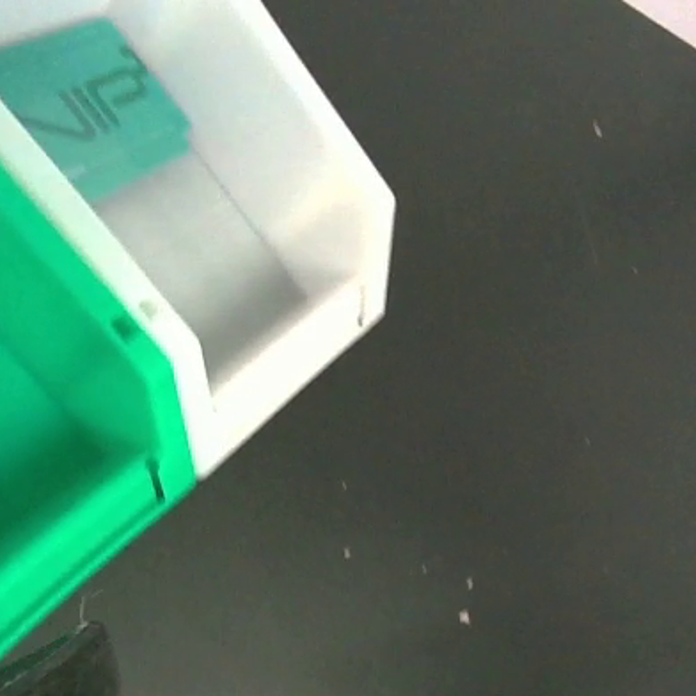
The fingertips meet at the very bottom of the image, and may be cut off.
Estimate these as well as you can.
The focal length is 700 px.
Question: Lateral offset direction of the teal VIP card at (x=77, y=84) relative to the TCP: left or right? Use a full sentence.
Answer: Relative to the end effector, the teal VIP card at (x=77, y=84) falls on the left.

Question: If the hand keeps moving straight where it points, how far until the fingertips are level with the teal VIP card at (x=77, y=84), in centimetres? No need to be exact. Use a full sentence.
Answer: To be level with the teal VIP card at (x=77, y=84), the gripper must still advance 23cm.

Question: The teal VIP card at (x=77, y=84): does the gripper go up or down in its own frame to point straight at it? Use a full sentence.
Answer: For pointing at the teal VIP card at (x=77, y=84), the required vertical shift in the gripper's frame is up.

